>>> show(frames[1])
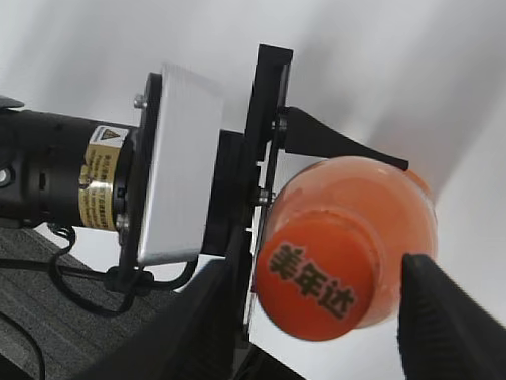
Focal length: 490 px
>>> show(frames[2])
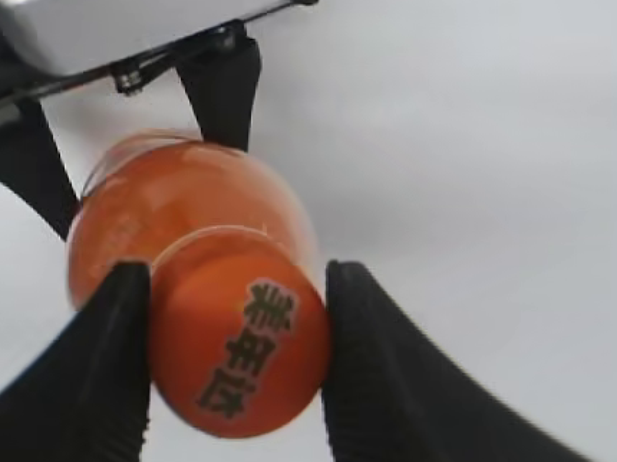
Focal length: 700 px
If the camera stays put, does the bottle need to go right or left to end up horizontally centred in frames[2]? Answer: Right
